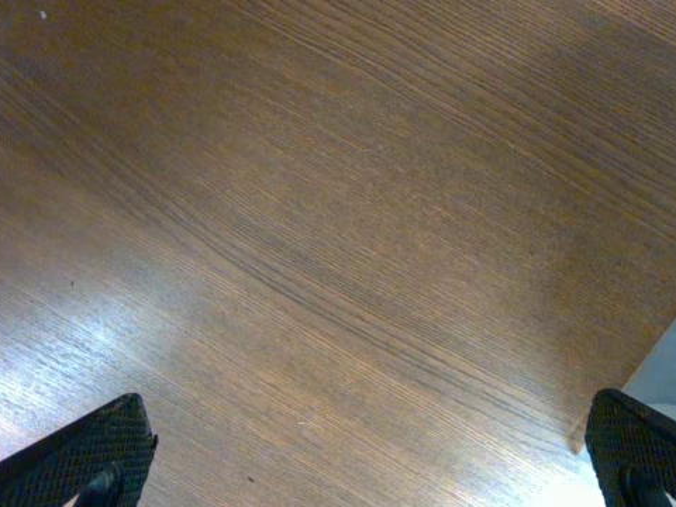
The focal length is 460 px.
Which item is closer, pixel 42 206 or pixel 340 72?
pixel 340 72

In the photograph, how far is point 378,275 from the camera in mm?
323

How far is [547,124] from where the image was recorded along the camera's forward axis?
0.289 m

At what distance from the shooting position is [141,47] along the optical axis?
34.6cm

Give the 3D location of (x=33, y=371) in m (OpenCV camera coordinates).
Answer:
(-0.250, 0.097, 0.394)

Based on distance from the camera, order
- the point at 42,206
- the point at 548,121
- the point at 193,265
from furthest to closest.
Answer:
1. the point at 42,206
2. the point at 193,265
3. the point at 548,121

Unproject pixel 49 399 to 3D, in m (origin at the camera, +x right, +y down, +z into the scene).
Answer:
(-0.236, 0.120, 0.393)

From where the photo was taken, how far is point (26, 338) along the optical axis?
392 millimetres

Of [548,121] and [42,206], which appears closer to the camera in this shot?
[548,121]

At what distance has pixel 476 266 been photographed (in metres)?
0.307

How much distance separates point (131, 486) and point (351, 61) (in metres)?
0.289

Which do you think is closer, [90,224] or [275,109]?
[275,109]

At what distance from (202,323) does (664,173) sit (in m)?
0.339

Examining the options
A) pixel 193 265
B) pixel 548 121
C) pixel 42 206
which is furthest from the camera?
pixel 42 206

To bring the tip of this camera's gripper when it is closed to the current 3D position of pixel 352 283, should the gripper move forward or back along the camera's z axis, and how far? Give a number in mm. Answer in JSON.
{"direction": "forward", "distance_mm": 233}

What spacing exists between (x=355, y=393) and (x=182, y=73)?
10.44 inches

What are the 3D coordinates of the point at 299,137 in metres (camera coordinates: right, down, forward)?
(-0.027, -0.082, 0.327)

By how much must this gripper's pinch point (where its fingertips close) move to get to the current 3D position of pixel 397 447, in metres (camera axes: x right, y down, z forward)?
(0.038, 0.108, 0.237)

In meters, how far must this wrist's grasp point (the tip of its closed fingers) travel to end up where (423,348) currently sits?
0.235

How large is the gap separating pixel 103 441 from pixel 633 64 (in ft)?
1.102

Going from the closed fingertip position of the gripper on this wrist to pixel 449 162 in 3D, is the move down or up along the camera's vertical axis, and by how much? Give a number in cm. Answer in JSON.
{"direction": "up", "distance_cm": 9.6}

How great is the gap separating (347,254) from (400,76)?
0.417 ft

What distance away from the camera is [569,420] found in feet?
0.995

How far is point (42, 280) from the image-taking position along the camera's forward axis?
38.3cm

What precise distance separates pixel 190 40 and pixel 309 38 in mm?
88

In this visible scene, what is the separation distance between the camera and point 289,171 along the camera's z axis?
33.0 centimetres

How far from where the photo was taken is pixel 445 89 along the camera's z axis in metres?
0.302
